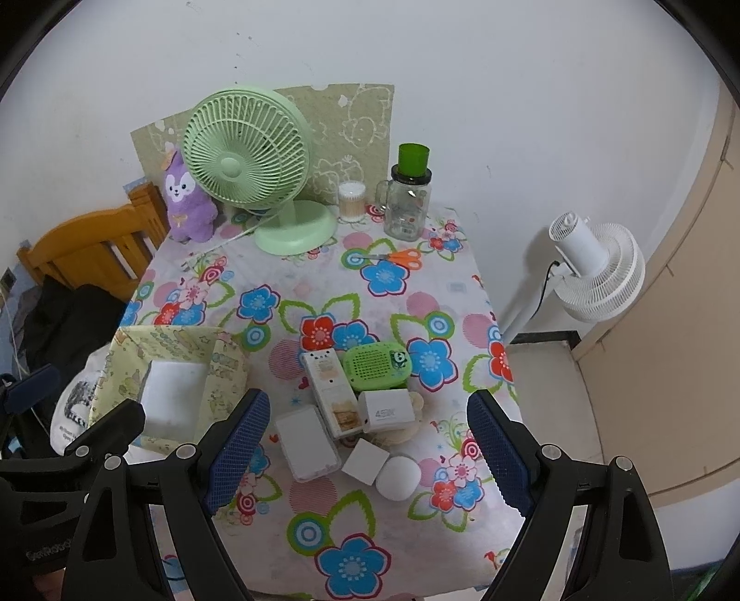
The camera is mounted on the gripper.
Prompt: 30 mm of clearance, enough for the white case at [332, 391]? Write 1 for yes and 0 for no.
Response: 0

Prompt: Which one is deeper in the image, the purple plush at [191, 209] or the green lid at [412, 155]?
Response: The purple plush.

